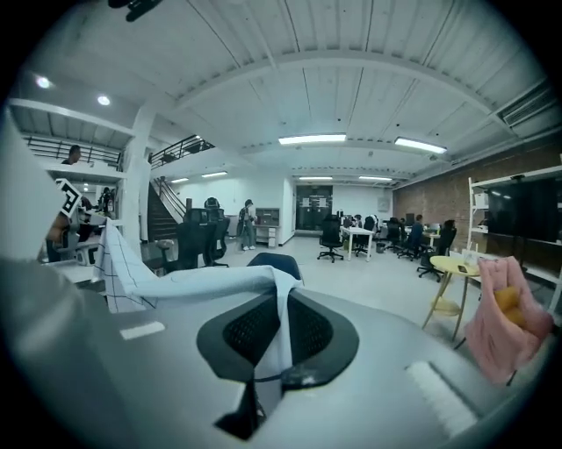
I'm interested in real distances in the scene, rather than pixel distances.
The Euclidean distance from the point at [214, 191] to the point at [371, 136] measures 17.2 ft.
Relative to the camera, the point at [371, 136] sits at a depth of 7.4 ft.
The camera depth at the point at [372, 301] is 4.9 ft.
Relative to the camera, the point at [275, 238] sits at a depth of 13.6 ft.
